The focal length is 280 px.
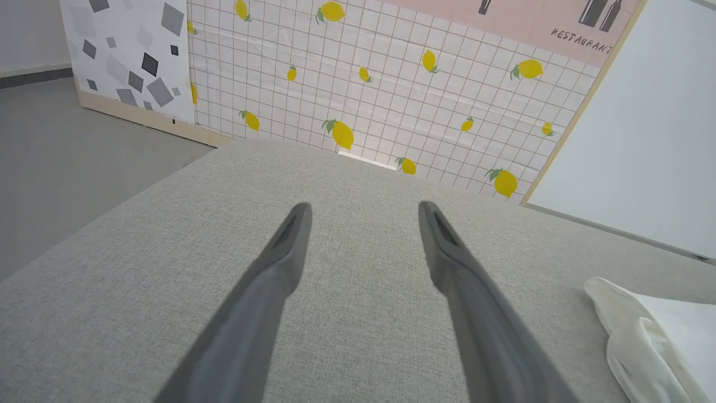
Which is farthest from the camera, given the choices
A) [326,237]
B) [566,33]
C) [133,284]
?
[566,33]

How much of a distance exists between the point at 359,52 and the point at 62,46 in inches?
60.16

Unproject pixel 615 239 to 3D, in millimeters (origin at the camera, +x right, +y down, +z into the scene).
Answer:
(418, 77, 427)

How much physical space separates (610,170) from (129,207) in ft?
4.77

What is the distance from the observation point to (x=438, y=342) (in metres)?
0.21

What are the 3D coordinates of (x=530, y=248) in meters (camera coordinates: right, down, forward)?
(0.217, 0.071, 0.339)

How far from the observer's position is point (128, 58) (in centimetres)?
98.9

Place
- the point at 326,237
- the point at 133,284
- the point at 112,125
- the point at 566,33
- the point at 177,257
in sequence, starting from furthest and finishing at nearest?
the point at 112,125 → the point at 566,33 → the point at 326,237 → the point at 177,257 → the point at 133,284

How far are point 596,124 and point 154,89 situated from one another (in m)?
1.66

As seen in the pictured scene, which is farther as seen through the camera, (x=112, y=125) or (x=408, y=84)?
(x=112, y=125)

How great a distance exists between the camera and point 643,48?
2.741 feet

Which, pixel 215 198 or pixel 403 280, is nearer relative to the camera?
pixel 403 280

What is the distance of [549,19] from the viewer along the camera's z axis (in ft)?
2.36

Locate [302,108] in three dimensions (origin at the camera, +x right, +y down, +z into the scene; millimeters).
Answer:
(-190, -295, 970)

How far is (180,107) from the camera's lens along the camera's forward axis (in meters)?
1.05

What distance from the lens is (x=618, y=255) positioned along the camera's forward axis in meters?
0.38

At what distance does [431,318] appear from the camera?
225mm

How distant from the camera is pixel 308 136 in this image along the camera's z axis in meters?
1.02

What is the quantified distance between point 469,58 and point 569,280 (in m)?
0.71

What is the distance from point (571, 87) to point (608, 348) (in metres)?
0.82

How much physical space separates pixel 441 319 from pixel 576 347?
12.3cm

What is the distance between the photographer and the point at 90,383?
0.488 ft

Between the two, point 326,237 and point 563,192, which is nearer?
point 326,237
